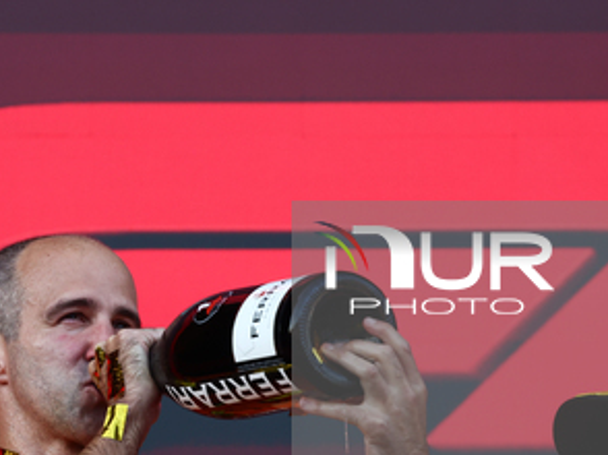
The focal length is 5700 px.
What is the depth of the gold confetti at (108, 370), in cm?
640.7
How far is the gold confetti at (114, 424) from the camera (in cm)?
633.8
